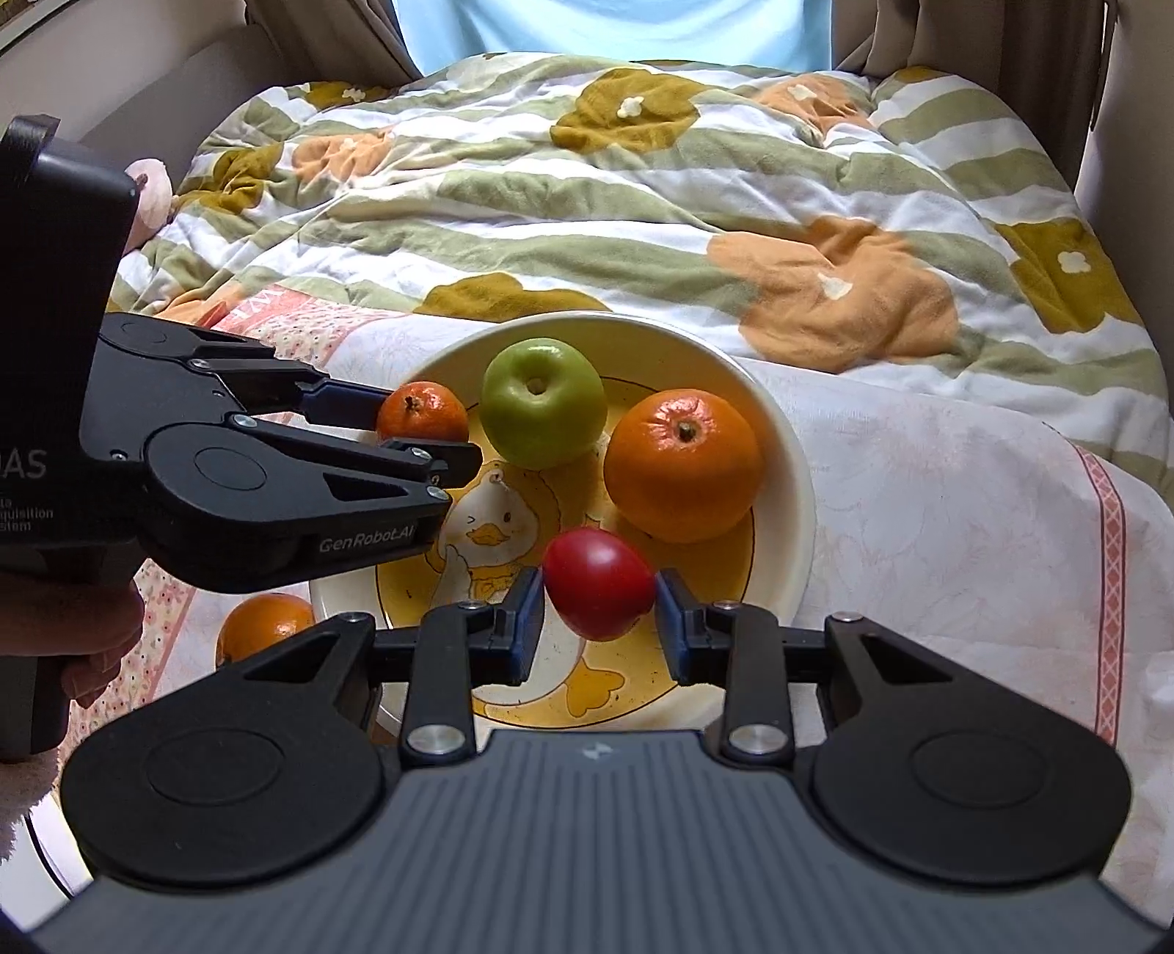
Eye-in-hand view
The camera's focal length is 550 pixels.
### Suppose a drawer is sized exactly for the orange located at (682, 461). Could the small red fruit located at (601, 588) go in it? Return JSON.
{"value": "yes"}

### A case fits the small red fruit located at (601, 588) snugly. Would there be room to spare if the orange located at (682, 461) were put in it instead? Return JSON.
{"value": "no"}

